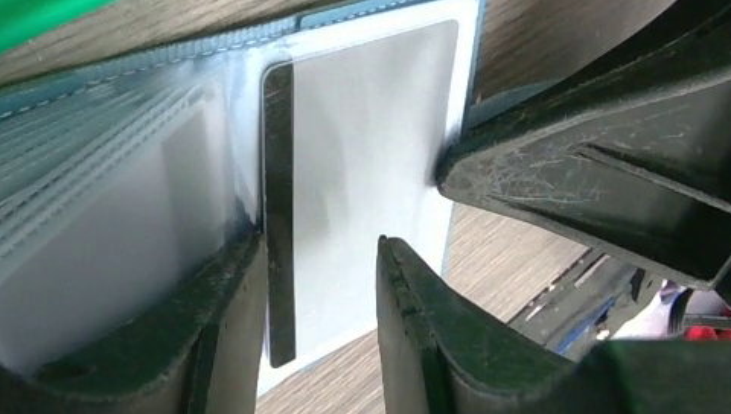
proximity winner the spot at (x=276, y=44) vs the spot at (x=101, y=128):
the spot at (x=101, y=128)
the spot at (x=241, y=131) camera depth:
130mm
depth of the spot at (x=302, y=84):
134mm
